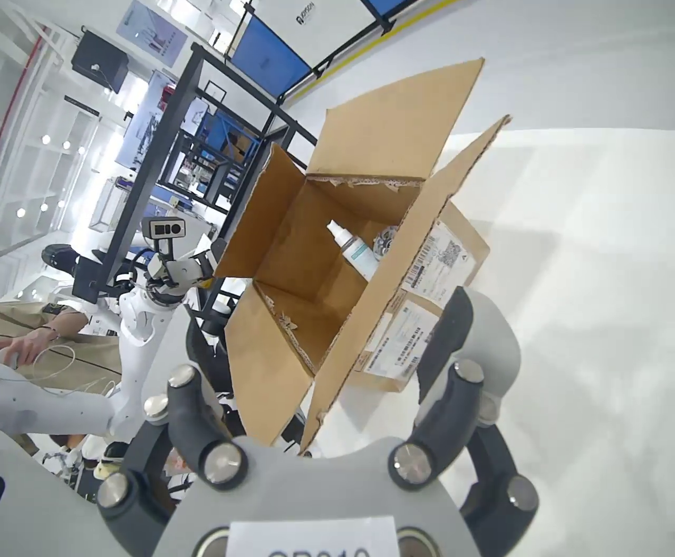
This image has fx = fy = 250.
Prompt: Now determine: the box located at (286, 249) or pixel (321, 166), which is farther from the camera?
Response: I think the box located at (286, 249).

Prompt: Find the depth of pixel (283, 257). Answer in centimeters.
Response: Somewhere near 51.9cm.

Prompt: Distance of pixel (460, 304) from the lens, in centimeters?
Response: The depth is 8.8cm.

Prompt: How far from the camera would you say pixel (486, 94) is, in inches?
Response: Close to 48.5in.

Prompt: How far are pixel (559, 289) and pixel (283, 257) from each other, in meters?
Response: About 0.431m.

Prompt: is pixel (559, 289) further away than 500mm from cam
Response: no

